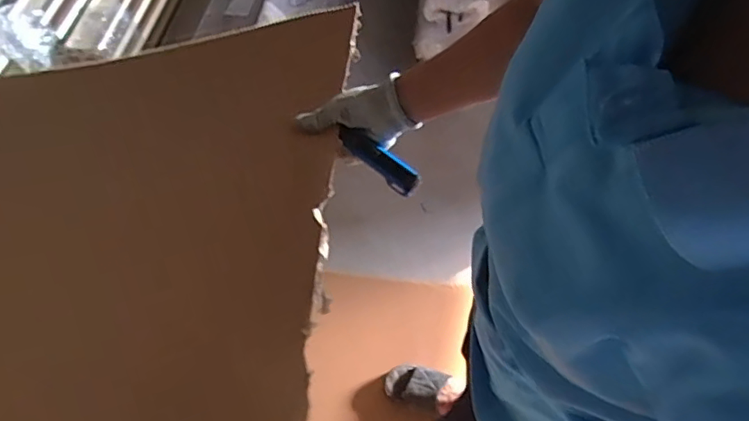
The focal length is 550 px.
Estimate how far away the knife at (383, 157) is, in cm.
62.8
